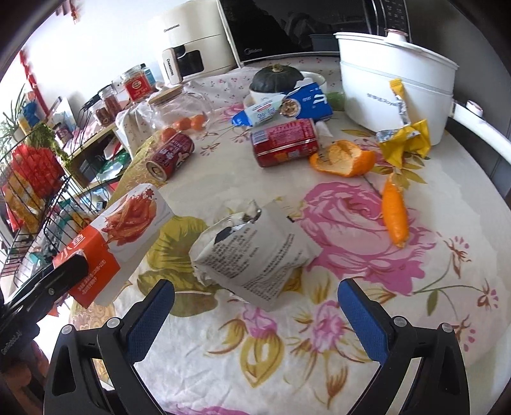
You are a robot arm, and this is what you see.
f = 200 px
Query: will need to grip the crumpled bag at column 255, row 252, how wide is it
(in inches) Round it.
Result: 3 in
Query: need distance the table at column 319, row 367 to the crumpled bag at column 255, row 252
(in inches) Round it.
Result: 4 in
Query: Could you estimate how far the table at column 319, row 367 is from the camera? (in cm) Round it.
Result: 12 cm
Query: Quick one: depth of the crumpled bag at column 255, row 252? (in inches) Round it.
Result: 5 in
